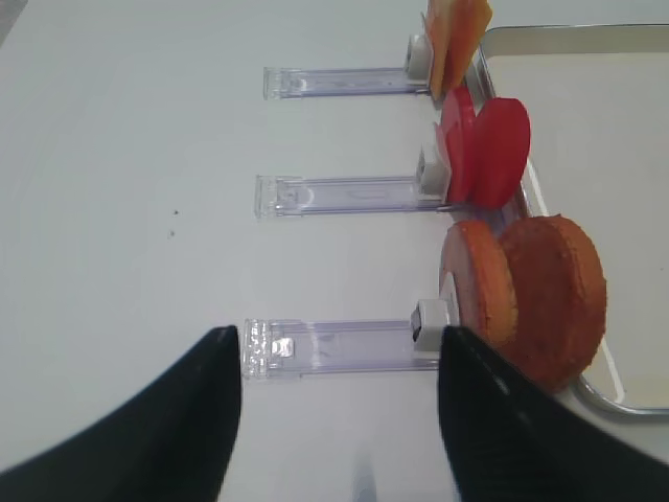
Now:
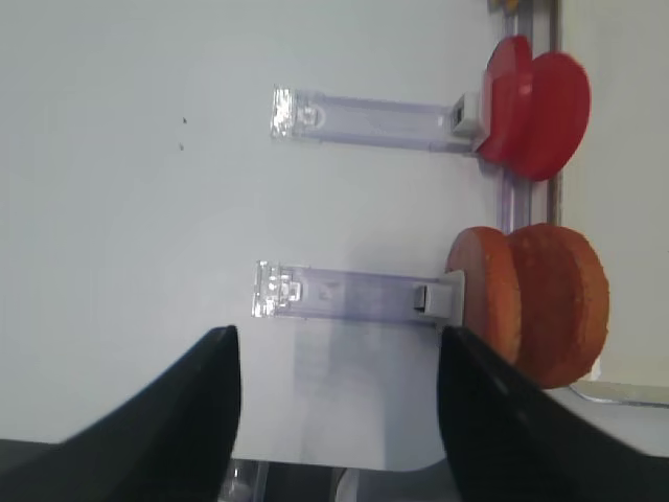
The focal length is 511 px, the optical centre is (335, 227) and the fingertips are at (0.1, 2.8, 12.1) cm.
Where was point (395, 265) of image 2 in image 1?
[389, 311]
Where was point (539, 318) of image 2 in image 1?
[538, 302]
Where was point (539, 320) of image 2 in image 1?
[538, 304]
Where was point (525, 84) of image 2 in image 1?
[470, 119]
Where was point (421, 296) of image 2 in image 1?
[417, 316]
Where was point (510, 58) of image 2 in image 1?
[455, 109]
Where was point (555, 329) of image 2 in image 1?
[553, 302]
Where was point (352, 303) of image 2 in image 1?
[348, 353]
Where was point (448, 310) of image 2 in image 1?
[445, 320]
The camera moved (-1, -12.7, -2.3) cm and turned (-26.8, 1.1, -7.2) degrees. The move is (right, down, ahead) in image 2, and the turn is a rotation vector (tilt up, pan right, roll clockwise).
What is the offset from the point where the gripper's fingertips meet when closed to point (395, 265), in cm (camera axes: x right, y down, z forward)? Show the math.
Match in image 1: (389, 311)
Lens distortion: small
Corrected for the turn = (389, 311) rotated by (26.8, -1.1, 7.2) degrees = (385, 73)
Disparity in y = 73 − 265 = -192 px
Pixels from centre = 73 − 227 = -154 px
Depth = (focal length × move down − pixels from centre × move ahead) / disparity = (511 × (-12.7) − (-154) × (-2.3)) / (-192) = (-6489.7 − 354.2) / (-192) = -6843.9 / (-192) = 35.6 cm
Right of the camera = (x − centre x) × depth / focal length = (395 − 335) × 35.6 / 511 = 4.2 cm
Down from the camera = (y − centre y) × depth / focal length = (265 − 227) × 35.6 / 511 = 2.6 cm
From the fingertips = (right, down, depth) − fingertips = (4.2, 2.6, 35.6) − (0.1, 2.8, 12.1) = (4.1, -0.2, 23.5) cm
Is that point where the fingertips would close? no
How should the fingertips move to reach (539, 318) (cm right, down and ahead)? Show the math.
Match in image 1: (538, 302)
Lens distortion: small
Corrected for the turn = (538, 302) rotated by (26.8, -1.1, 7.2) degrees = (537, 83)
Disparity in y = 83 − 318 = -235 px
Pixels from centre = 83 − 227 = -144 px
Depth = (focal length × move down − pixels from centre × move ahead) / disparity = (511 × (-12.7) − (-144) × (-2.3)) / (-235) = (-6489.7 − 331.2) / (-235) = -6820.9 / (-235) = 29.0 cm
Right of the camera = (x − centre x) × depth / focal length = (539 − 335) × 29.0 / 511 = 11.6 cm
Down from the camera = (y − centre y) × depth / focal length = (318 − 227) × 29.0 / 511 = 5.2 cm
From the fingertips = (right, down, depth) − fingertips = (11.6, 5.2, 29.0) − (0.1, 2.8, 12.1) = (11.5, 2.4, 16.9) cm
Is that point where the fingertips would close? no
